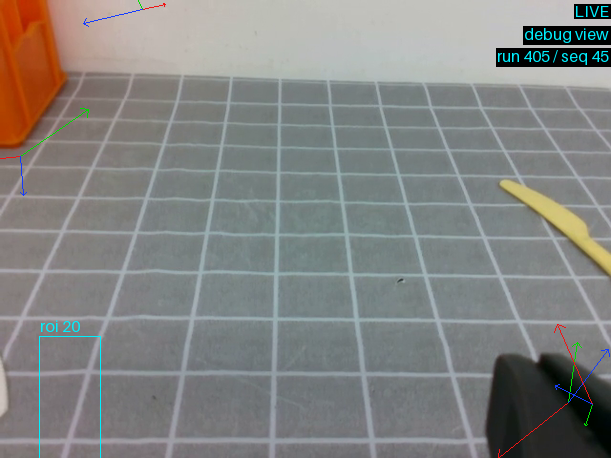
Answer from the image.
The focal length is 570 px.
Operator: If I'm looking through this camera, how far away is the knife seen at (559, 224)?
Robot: Around 0.414 meters
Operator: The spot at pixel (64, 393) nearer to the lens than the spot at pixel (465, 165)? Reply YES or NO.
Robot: YES
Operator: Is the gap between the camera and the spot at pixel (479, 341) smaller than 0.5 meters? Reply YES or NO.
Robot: YES
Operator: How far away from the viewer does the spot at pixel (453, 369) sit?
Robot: Around 0.315 meters
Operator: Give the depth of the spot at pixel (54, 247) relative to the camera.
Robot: Around 0.381 meters
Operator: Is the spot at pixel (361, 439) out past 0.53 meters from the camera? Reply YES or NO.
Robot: NO
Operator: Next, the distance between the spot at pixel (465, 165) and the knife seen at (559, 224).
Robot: Around 0.091 meters
